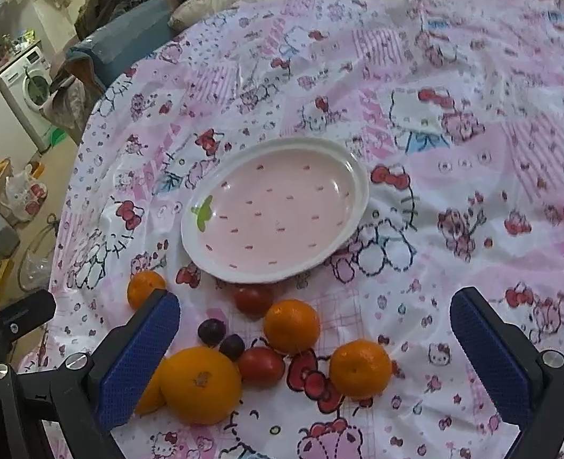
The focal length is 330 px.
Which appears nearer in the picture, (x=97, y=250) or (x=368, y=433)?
(x=368, y=433)

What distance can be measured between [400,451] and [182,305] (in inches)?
9.08

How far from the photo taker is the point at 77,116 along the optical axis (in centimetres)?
75.3

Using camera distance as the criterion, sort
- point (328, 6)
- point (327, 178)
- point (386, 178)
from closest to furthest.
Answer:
point (386, 178), point (327, 178), point (328, 6)

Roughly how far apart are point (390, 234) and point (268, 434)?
20.0 cm

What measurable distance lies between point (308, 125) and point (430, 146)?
0.528 feet

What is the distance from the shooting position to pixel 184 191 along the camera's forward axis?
396 mm

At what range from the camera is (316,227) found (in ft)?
1.06

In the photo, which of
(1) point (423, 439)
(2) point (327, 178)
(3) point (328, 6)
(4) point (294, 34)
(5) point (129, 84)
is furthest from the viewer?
(3) point (328, 6)

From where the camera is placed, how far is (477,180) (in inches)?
10.91

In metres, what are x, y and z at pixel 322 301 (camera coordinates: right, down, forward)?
(0.033, 0.060, 0.269)

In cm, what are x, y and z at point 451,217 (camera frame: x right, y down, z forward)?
(15.4, -0.9, 27.3)

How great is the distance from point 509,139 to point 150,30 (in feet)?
2.59

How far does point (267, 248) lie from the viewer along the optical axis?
0.33 m

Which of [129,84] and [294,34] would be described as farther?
[294,34]

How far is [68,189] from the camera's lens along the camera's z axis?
464 millimetres

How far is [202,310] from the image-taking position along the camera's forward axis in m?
0.30

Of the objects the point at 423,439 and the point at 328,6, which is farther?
the point at 328,6

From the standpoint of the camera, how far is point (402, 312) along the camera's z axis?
0.23 m

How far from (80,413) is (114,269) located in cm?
32.2

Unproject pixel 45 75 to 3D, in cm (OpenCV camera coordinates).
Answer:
(-203.0, -119.0, 199.0)

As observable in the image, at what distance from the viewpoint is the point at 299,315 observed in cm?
24.0

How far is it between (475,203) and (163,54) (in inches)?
24.12
